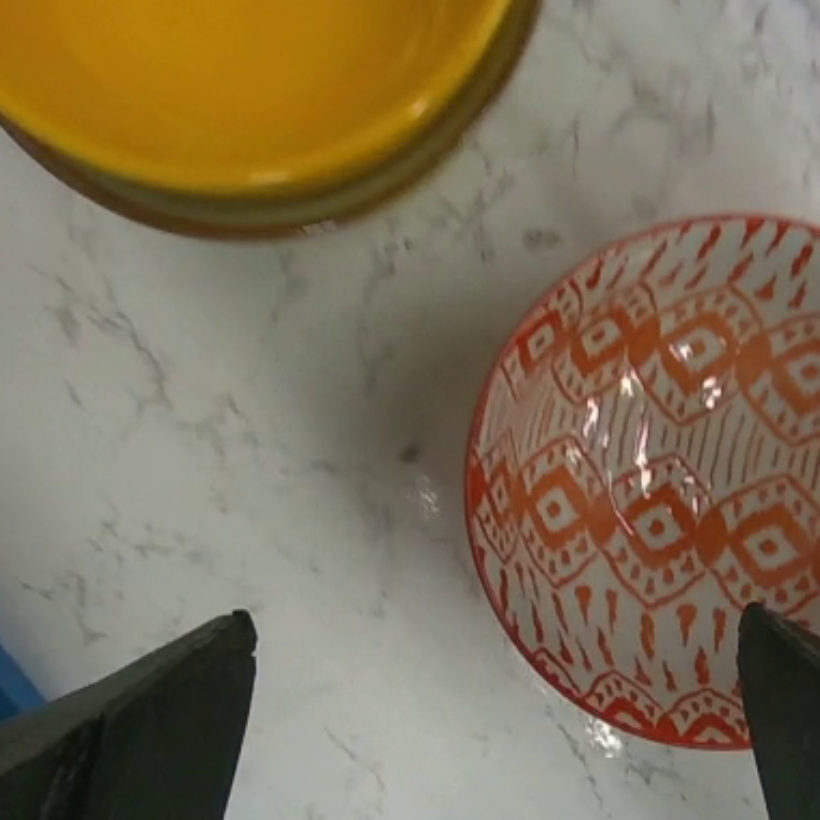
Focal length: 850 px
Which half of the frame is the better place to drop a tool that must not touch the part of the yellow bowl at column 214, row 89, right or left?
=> right
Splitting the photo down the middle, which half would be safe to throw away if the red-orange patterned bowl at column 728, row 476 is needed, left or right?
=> left
